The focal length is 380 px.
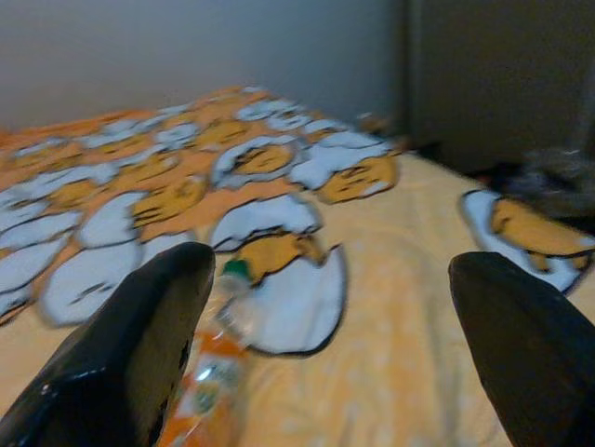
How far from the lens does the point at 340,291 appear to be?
346 mm

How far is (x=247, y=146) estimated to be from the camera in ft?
2.311

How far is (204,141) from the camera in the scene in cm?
78.0

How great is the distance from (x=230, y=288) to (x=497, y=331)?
31.8 cm

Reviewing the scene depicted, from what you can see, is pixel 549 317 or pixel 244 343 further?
pixel 244 343

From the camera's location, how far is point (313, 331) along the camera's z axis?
31.7 cm

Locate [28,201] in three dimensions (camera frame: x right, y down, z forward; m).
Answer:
(-0.497, -0.043, 0.681)

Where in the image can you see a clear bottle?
(208,372)

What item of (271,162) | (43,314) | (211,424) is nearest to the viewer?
(211,424)

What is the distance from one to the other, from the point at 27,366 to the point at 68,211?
332 mm

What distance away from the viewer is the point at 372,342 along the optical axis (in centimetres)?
29.7

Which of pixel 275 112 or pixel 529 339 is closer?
pixel 529 339

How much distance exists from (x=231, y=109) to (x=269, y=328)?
73.5 cm

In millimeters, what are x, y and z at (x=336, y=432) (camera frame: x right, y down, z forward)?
(24, 137, 248)

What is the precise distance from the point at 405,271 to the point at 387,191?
0.496 ft

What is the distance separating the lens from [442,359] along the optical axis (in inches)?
10.89

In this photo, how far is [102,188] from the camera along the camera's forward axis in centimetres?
67.1

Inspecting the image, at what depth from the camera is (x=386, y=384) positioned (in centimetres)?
26.7
